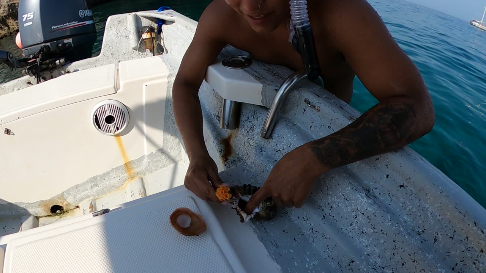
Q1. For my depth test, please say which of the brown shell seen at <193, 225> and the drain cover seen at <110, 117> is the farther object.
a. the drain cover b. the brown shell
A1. a

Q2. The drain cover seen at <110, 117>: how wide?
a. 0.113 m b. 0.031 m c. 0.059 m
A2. a

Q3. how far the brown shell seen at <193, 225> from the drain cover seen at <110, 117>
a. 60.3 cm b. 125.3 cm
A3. a

